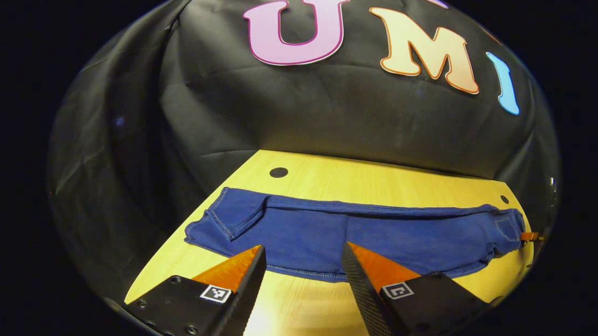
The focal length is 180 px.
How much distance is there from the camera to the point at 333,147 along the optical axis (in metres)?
0.535

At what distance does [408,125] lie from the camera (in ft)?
1.329

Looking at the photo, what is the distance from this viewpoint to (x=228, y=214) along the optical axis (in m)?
0.332

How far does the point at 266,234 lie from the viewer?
299mm

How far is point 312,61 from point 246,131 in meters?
0.348

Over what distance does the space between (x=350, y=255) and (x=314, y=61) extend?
0.474m

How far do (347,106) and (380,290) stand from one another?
465 millimetres

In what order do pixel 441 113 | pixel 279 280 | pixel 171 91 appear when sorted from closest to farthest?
1. pixel 279 280
2. pixel 441 113
3. pixel 171 91

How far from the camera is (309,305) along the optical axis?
17.5 cm

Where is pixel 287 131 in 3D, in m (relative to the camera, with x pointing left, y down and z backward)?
(0.037, -0.133, -0.546)

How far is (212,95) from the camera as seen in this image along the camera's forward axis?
519mm

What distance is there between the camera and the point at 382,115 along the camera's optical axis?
41.7 centimetres

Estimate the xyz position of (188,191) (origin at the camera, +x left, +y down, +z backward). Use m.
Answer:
(0.539, 0.121, -0.715)

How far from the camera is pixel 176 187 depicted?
0.671 metres

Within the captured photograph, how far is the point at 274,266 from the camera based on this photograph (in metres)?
0.238

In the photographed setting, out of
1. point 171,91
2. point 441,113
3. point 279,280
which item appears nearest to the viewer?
point 279,280

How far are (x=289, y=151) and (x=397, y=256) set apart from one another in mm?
484

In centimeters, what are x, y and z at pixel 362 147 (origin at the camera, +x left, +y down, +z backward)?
(-19.2, -7.2, -50.5)

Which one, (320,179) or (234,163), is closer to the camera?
(320,179)

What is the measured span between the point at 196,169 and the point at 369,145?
27.92 inches

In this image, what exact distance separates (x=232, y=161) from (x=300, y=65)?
470 mm
